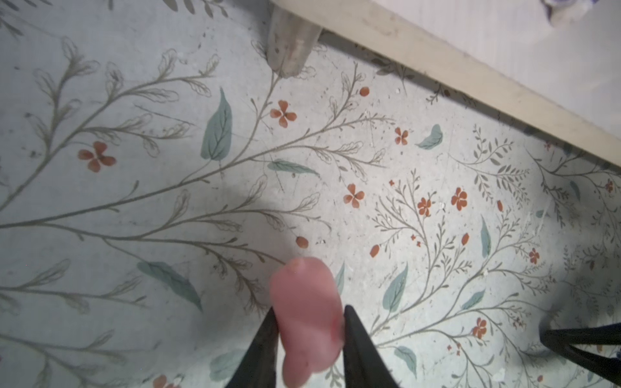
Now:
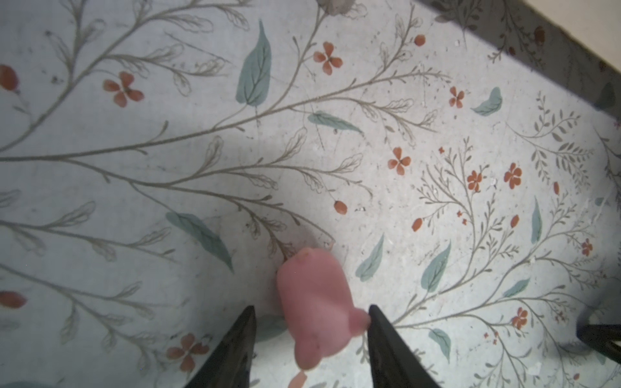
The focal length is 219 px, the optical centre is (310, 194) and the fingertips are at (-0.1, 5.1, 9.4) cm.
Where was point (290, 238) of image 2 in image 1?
[256, 274]
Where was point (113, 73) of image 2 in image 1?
[87, 143]
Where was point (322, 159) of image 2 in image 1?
[282, 201]
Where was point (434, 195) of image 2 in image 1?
[388, 222]
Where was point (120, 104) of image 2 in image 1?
[94, 170]
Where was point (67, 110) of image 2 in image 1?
[44, 179]
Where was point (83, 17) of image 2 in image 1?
[61, 99]
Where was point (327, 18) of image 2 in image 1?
[281, 80]
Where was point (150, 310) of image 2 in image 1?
[123, 356]
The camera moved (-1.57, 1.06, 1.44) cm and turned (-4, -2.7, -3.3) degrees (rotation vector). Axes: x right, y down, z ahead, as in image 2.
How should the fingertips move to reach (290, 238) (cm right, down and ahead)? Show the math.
Match in image 1: (256, 274)
Lens distortion: small
With the camera's turn undone = (256, 274) rotated by (4, 2.7, 3.3) degrees = (264, 254)
Shift in x = 264 - 290 = -26 px
Pixels from centre = 264 - 310 = -46 px
Depth = (focal length * move right - pixels from centre * move ahead) / shift = (219 * (-1.57) - (-46) * 1.44) / (-26) = (-343.83 - (-66.24)) / (-26) = -277.59 / (-26) = 10.7 cm
Right of the camera ~ -1.0 cm
Down from the camera ~ 2.0 cm
Offset = (right, down, depth) - fingertips = (-1.0, 2.0, 10.7) - (-0.1, 5.1, 9.4) = (-0.9, -3.1, 1.3) cm
Between the fingers? no
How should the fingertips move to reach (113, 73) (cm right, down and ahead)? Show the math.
Match in image 1: (87, 143)
Lens distortion: small
With the camera's turn undone = (87, 143) rotated by (4, 2.7, 3.3) degrees = (106, 117)
Shift in y = 117 - 73 = 44 px
Pixels from centre = 117 - 194 = -77 px
Depth = (focal length * move down - pixels from centre * move ahead) / shift = (219 * 1.06 - (-77) * 1.44) / 44 = (232.14 - (-110.88)) / 44 = 343.02 / 44 = 7.8 cm
Right of the camera ~ -7.1 cm
Down from the camera ~ -4.1 cm
Offset = (right, down, depth) - fingertips = (-7.1, -4.1, 7.8) - (-0.1, 5.1, 9.4) = (-7.0, -9.2, -1.6) cm
Between the fingers? no
